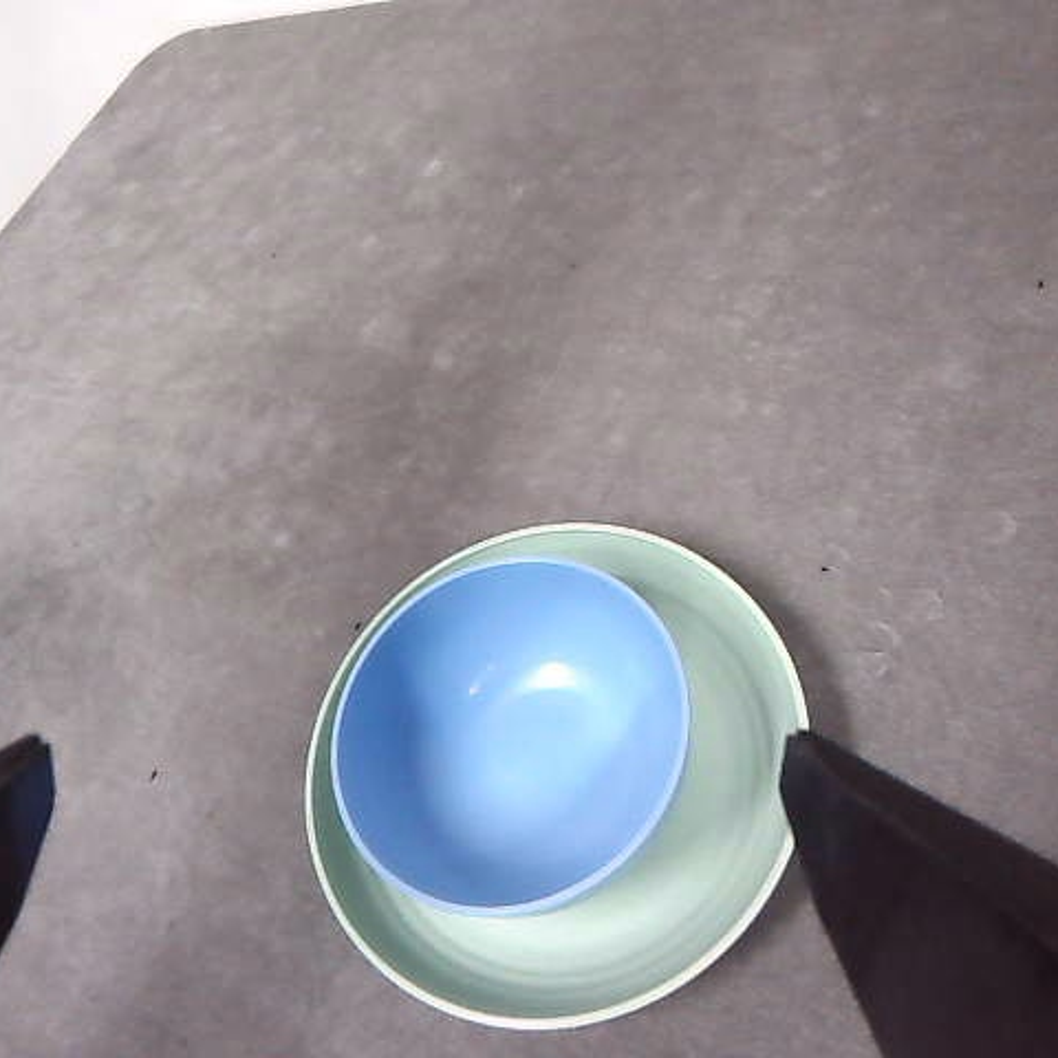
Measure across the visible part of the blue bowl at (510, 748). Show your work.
Actual size ≈ 13.4 cm
Edge pixels: (510, 560), (510, 913)
Size in the image = 913 − 560 = 353 px
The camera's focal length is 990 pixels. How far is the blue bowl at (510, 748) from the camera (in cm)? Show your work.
Distance = focal length × actual size ÷ size in the image = 990 × 13.4 ÷ 353 = 37.6 cm
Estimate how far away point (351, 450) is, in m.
0.561
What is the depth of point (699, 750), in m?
0.389
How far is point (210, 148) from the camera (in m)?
0.839
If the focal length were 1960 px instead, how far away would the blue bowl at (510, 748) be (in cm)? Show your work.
Distance = focal length × actual size ÷ size in the image = 1960 × 13.4 ÷ 353 = 74.4 cm
